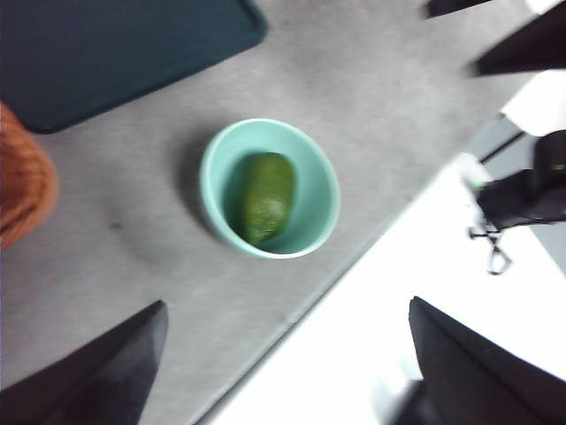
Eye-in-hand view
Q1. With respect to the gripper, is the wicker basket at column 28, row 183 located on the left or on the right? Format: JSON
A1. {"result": "left"}

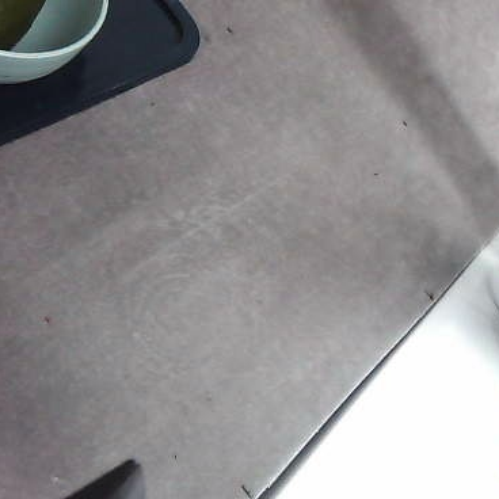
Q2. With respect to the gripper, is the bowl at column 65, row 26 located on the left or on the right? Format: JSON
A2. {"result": "left"}

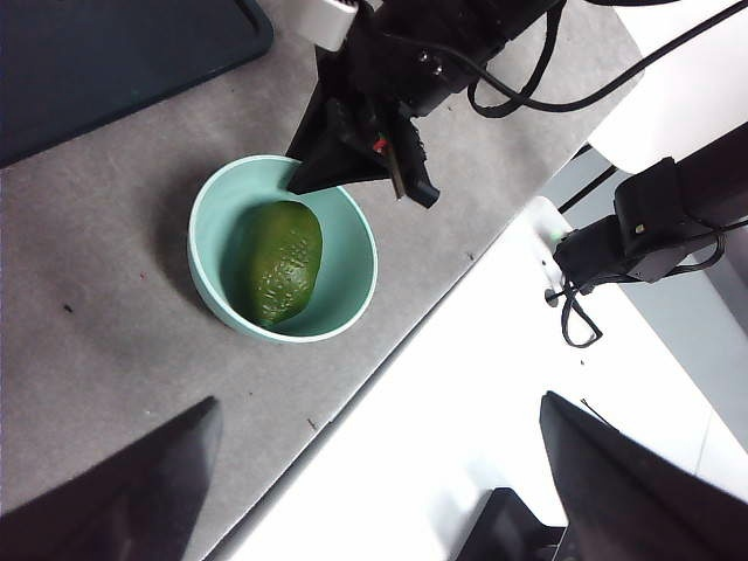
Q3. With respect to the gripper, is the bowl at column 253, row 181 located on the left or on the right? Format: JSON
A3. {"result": "left"}

